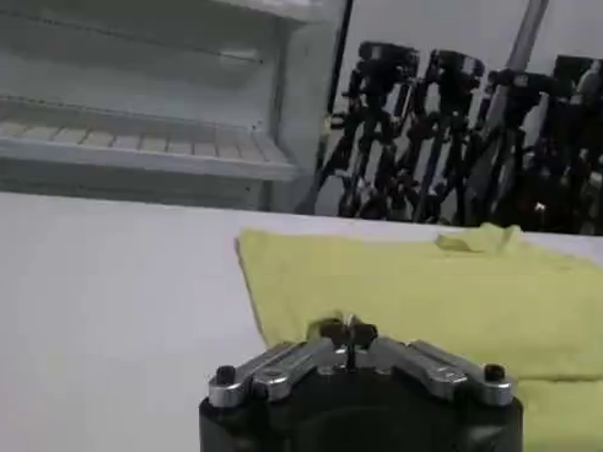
Q1. farther from camera: the shirt at <482, 307> than the point at <219, 146>?
A1. no

Q2. Checking: how far is the point at <173, 307> from my camera right now?
A2. 32.0 cm

Q3. What's the range from the camera to the point at <39, 66>?
A3. 110.6 cm

Q4. is the point at <556, 226> nearer to camera compared to the point at <199, 278>
A4. no

Q5. Looking at this photo, what's the depth of the point at <231, 31>?
A5. 118.8 cm

Q6. So how far is the shirt at <482, 307> from the point at <231, 31>?
A6. 109.1 cm

Q7. What is the distance between the point at <556, 226> and the point at <85, 369>, measured point to point?
A7. 151.1 cm

Q8. Estimate the true distance between the point at <39, 66> and the point at <219, 146>.
A8. 52.6 cm

